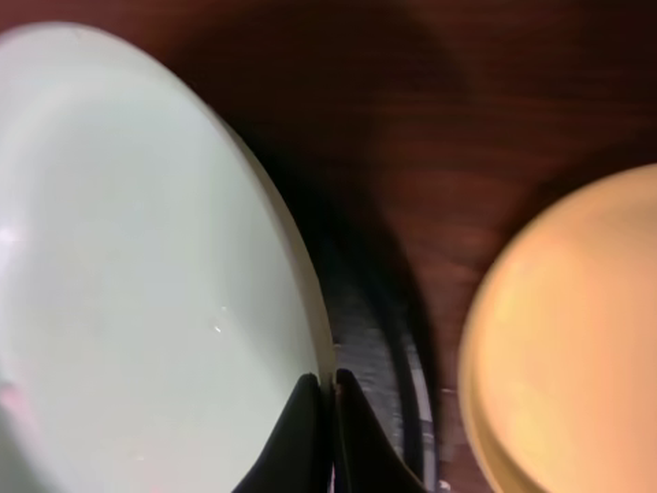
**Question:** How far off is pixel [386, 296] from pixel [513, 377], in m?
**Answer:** 0.069

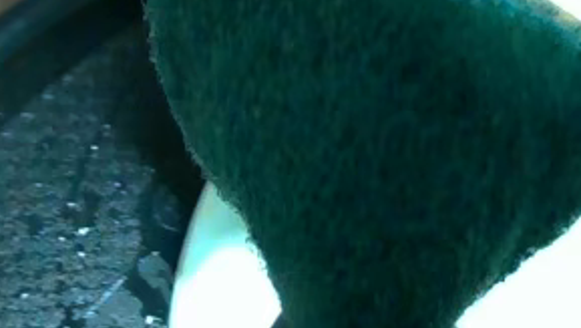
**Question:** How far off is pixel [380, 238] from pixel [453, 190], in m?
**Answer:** 0.009

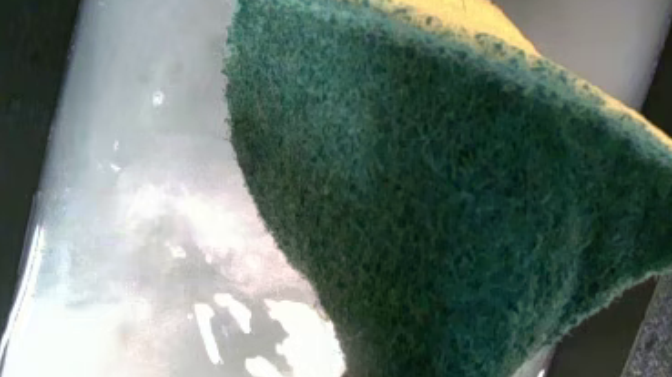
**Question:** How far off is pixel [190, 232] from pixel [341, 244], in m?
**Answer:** 0.134

